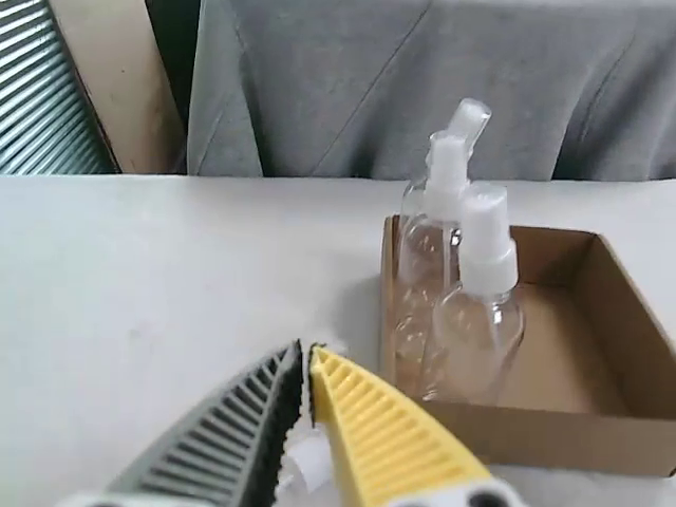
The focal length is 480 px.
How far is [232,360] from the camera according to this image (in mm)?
291

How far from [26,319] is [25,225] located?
11.6 centimetres

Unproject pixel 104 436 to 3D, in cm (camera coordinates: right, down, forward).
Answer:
(-12.2, 9.5, 24.9)

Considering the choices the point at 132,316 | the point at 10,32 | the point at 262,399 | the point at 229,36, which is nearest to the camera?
the point at 262,399

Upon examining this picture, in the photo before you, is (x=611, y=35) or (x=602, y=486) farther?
(x=611, y=35)

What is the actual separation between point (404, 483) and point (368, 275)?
0.28 m

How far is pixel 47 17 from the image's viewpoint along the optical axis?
1034 mm

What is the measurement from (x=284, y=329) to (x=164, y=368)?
0.08m

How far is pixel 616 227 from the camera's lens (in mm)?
422

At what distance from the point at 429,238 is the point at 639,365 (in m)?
0.14

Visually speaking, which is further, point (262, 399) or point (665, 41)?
point (665, 41)

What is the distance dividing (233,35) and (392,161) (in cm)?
19.1

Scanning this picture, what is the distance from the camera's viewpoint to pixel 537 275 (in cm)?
35.3

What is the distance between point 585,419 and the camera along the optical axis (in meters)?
0.23

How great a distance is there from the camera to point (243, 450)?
88 millimetres

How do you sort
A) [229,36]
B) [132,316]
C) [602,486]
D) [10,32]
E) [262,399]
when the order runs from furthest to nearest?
[10,32], [229,36], [132,316], [602,486], [262,399]

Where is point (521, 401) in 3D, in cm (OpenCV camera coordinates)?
(10.4, 8.5, 27.4)

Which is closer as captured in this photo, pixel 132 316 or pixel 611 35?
pixel 132 316

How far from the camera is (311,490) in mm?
231

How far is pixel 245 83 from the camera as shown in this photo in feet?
1.49

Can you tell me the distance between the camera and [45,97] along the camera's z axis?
1.05 meters

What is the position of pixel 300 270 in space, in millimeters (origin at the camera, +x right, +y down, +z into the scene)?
(-29, 13, 359)

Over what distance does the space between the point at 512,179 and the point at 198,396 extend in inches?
14.89
